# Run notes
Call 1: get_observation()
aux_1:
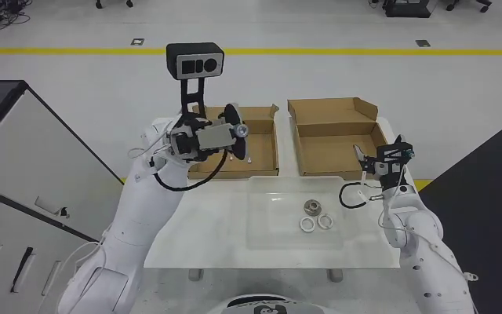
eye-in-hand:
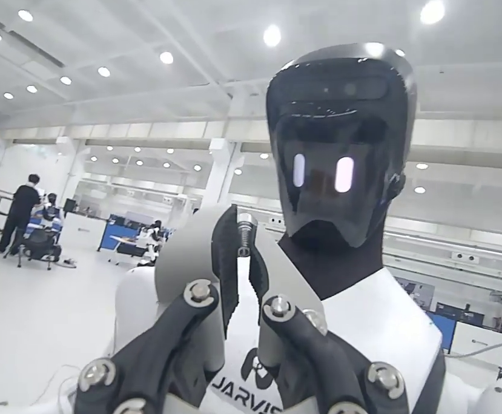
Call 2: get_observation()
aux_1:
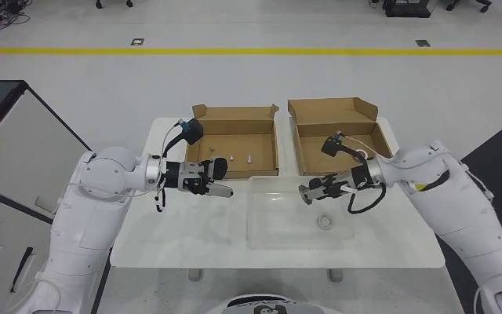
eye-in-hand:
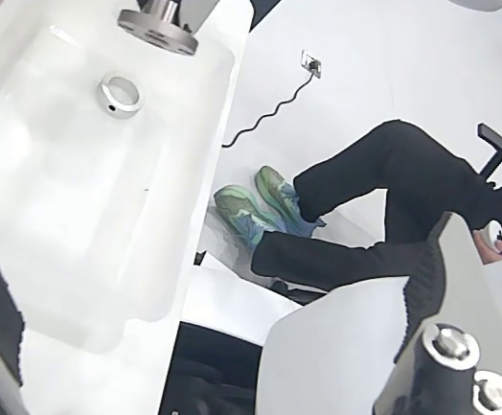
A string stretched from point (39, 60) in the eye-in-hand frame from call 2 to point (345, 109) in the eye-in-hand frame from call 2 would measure 1.99 meters.
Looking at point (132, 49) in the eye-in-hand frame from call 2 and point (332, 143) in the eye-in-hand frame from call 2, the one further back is point (332, 143) in the eye-in-hand frame from call 2.
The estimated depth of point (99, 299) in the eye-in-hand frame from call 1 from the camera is 4.12 meters.
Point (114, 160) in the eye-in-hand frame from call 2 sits 0.44 meters from the camera.
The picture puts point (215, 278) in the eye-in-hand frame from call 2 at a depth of 0.92 meters.
